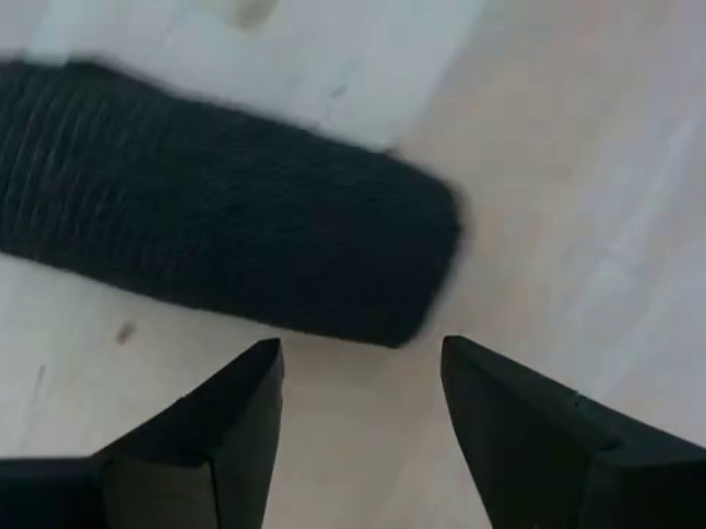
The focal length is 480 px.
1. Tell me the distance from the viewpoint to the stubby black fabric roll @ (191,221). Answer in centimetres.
10.5
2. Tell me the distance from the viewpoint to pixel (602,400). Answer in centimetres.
15.3
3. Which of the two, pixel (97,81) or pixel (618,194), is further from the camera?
pixel (618,194)
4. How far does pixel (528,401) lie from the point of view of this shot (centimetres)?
7.3
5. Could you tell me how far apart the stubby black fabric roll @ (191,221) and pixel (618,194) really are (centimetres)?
12.4
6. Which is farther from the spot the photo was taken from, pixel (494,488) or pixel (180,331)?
pixel (180,331)
